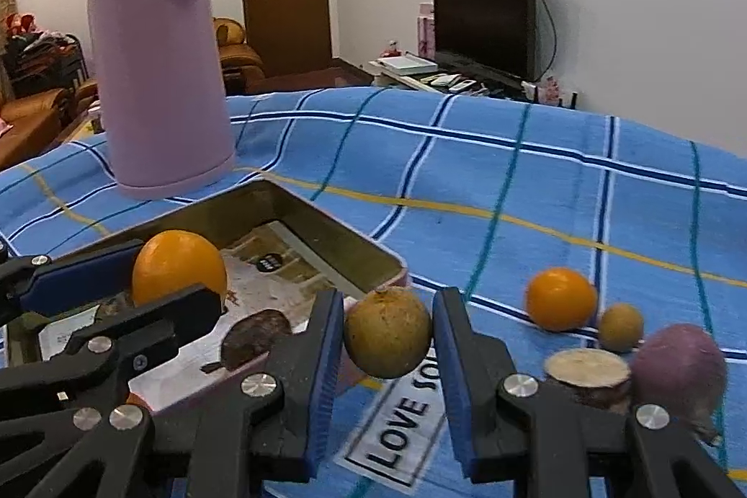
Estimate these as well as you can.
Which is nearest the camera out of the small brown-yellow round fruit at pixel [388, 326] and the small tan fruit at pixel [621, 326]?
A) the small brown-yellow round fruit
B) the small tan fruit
A)
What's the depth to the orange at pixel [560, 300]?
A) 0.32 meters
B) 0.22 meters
B)
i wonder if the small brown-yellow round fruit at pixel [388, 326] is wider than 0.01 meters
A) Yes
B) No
A)
